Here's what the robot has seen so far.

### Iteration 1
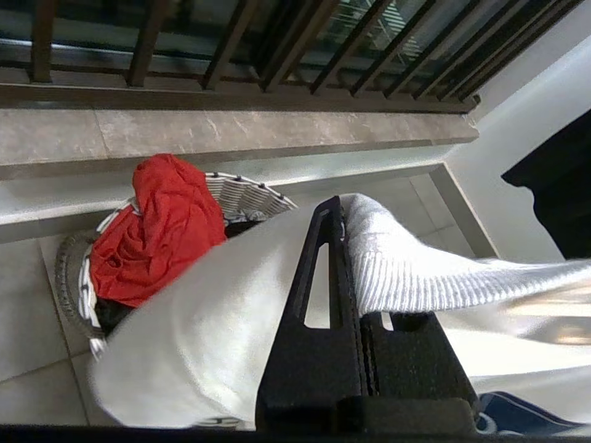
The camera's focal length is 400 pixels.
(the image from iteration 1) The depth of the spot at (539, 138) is 1254 mm.
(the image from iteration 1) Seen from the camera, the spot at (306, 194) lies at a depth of 1155 mm.

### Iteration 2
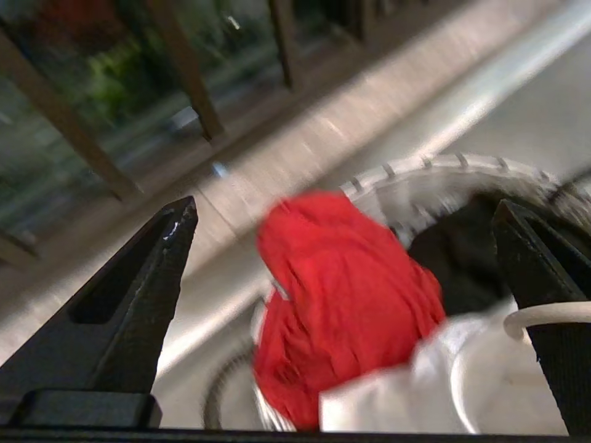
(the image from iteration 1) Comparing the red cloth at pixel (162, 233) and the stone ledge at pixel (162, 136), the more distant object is the stone ledge.
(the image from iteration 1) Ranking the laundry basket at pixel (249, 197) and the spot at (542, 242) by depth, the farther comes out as the spot at (542, 242).
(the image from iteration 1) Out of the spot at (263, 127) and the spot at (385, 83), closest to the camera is the spot at (263, 127).
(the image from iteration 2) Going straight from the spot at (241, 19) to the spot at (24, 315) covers 432 mm.
